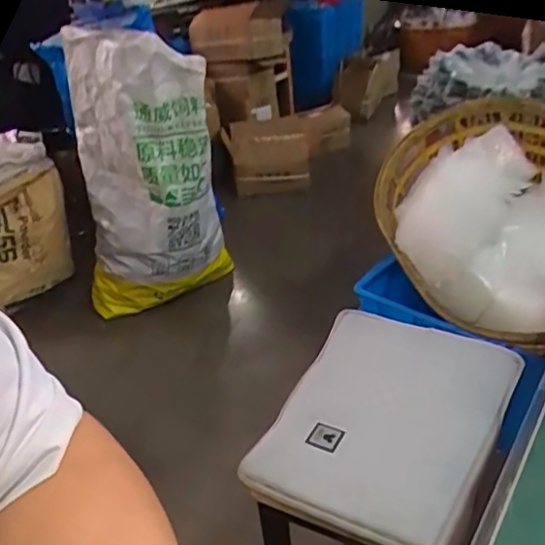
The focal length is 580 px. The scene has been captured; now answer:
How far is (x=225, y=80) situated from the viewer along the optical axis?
2.528 metres

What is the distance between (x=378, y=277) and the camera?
1.238 meters

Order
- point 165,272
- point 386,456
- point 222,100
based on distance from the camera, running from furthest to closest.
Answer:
point 222,100 → point 165,272 → point 386,456

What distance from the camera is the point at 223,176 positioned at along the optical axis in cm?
274.3

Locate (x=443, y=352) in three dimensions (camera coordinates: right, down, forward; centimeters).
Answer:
(24.0, 11.2, 81.8)

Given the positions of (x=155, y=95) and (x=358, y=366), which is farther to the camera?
(x=155, y=95)

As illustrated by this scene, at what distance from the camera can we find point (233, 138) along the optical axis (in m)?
2.722

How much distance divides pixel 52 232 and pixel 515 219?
1.337m

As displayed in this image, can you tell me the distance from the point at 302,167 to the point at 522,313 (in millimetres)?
1468

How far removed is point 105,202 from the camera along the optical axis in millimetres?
1733

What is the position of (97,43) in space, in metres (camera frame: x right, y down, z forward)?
(-0.467, -0.612, 1.555)

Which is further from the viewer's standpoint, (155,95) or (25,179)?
(25,179)

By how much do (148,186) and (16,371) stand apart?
4.543ft

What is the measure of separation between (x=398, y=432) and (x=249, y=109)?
1924mm

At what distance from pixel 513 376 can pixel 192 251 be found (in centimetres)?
113.0

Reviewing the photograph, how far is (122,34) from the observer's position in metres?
1.492

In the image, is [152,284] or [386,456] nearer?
[386,456]

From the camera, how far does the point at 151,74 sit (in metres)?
1.521

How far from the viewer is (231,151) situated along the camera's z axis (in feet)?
8.726

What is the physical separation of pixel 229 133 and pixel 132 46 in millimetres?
1232

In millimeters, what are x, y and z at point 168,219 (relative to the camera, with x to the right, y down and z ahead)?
(-296, -150, 1656)

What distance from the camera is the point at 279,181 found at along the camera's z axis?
7.940ft

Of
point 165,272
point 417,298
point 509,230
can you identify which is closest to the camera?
point 417,298
